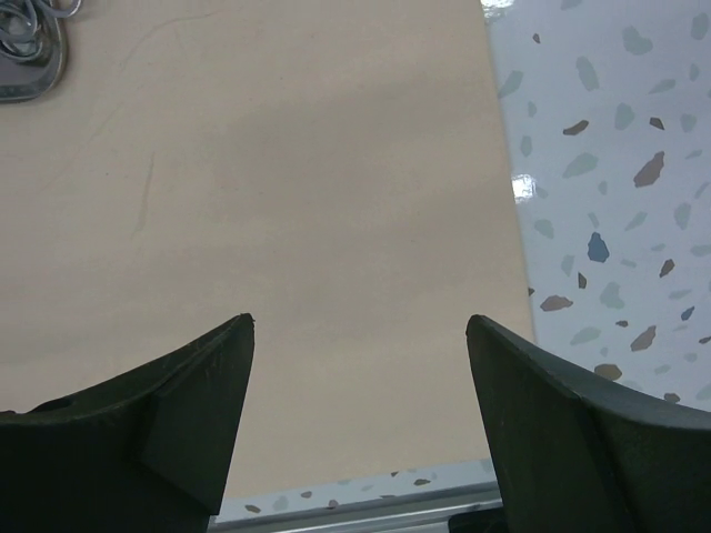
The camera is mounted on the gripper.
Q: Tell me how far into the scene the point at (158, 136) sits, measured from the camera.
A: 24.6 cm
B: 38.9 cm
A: A
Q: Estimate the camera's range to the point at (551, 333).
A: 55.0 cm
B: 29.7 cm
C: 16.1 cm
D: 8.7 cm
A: B
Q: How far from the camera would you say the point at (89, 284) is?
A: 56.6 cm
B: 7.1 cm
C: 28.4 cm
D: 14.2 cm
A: C
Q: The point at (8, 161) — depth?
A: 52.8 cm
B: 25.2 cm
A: B
